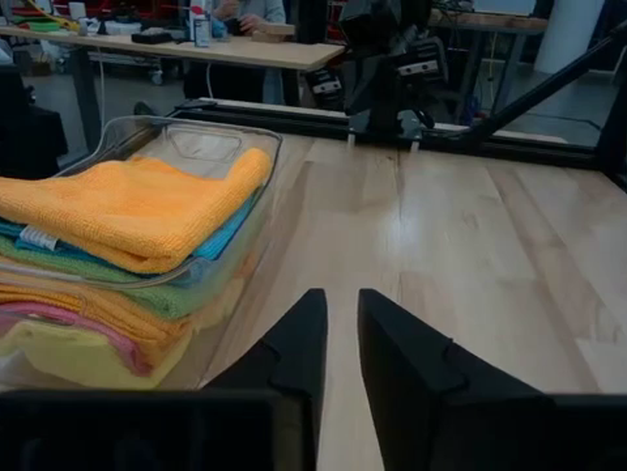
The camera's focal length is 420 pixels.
the spot at <502, 123> range from camera (metres): 0.7
deeper object, the spot at <366, 275> vs the spot at <486, 71>: spot at <486, 71>
proximity winner the spot at <233, 45> vs the spot at <80, 139>: spot at <233, 45>
the spot at <24, 140> distance to camera (metres): 2.3
